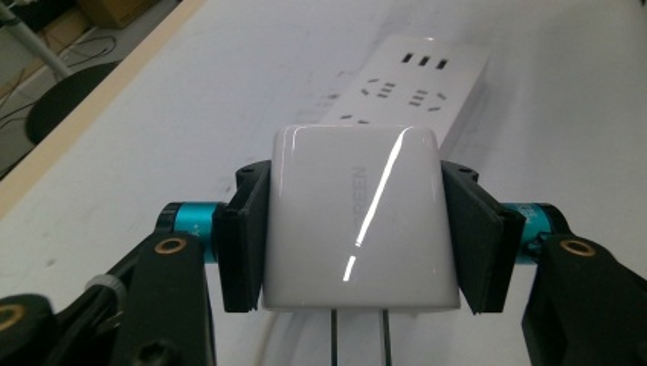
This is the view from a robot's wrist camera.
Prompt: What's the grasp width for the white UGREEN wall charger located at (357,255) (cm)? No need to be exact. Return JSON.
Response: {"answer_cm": 5}

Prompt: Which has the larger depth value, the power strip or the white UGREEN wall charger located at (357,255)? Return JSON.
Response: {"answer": "power strip"}

